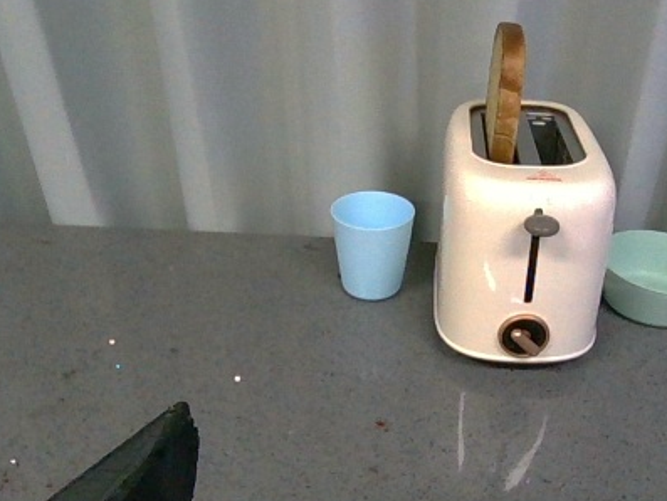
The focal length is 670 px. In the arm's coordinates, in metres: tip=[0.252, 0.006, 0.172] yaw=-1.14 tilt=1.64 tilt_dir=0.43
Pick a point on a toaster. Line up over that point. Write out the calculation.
Toaster: at (525, 234)
Going straight down, the gripper lands: below the image
Error right in the image ≈ 0.076 m
Error up in the image ≈ 0.370 m
Image right, in the arm's axes = (cos(yaw), sin(yaw)) = (cos(-1.14), sin(-1.14)) = (0.418, -0.909)
Image up, in the arm's axes = (-sin(yaw), cos(yaw)) = (0.909, 0.418)
Move = error right · image right + error up · image up = 0.076 · (0.418, -0.909) + 0.370 · (0.909, 0.418) = (0.368, 0.086) m
Target = tip + move = (0.252, 0.006) + (0.368, 0.086) = (0.620, 0.092) m
Length of the move = √(0.368² + 0.086²) = 0.378 m
Lined up before moving (within 0.02 m)? 0.378 ≥ 0.02, so no
